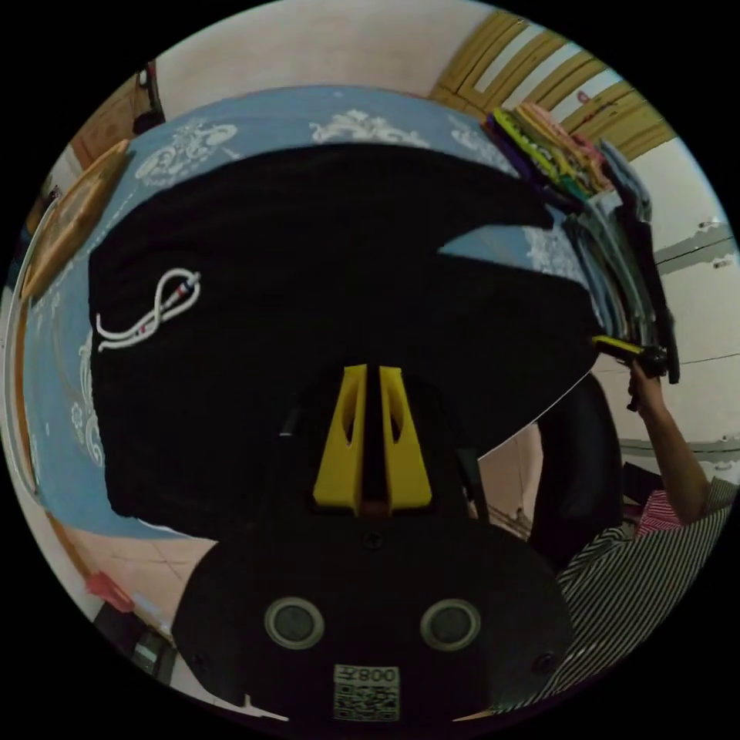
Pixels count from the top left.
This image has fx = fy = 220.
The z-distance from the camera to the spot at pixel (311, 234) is 0.200 m.
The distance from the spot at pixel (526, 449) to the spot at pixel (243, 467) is 1.281 m.
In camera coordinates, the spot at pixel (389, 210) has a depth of 0.235 m.
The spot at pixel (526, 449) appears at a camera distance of 0.966 m.
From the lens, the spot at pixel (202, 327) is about 0.166 m away.
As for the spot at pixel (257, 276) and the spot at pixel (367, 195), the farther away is the spot at pixel (367, 195).
